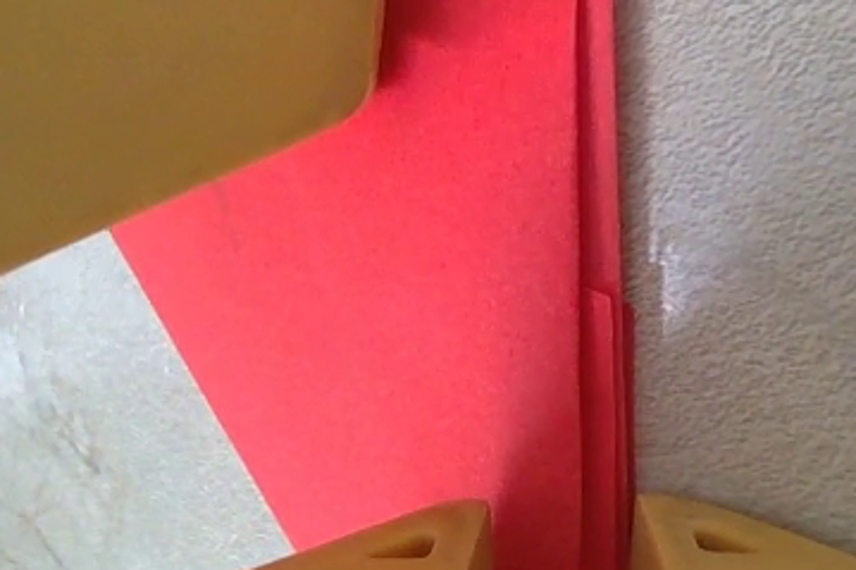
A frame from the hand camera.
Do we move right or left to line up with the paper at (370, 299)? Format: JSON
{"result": "left"}
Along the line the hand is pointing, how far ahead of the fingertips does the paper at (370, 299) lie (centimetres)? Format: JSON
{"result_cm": 2.1}
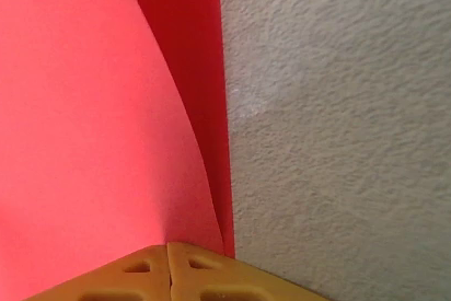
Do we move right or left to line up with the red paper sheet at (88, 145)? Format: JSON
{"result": "left"}
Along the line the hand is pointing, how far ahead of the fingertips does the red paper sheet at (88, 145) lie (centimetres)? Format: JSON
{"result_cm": 1.4}
